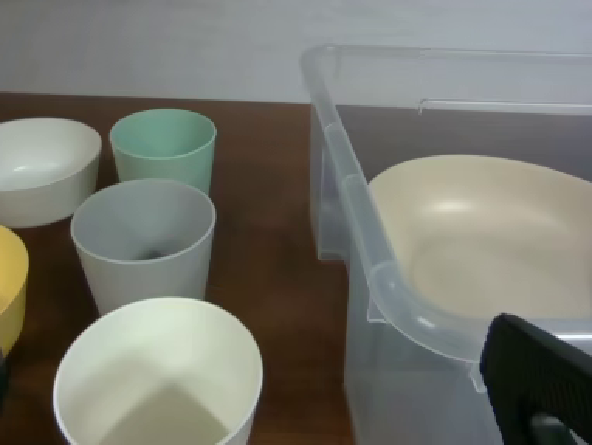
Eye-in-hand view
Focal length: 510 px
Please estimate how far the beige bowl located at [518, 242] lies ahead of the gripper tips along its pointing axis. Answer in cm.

The gripper's remaining advance to be level with the beige bowl located at [518, 242] is 22.6 centimetres.

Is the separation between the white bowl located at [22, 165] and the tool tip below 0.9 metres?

Yes

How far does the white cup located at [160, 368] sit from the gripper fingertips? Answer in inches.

From the end effector fingertips to the white cup located at [160, 368] it is 6.1 inches.

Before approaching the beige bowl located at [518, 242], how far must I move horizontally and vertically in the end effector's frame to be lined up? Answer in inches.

To center the beige bowl located at [518, 242] on the tool axis, the gripper moves 7.5 inches right and 5.2 inches down.

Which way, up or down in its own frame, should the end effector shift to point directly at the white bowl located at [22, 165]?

In the gripper's own frame, pointing straight at the white bowl located at [22, 165] requires the gripper to move down.

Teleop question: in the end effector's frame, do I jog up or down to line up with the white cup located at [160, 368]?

In the tool frame, the vertical direction toward the white cup located at [160, 368] is down.

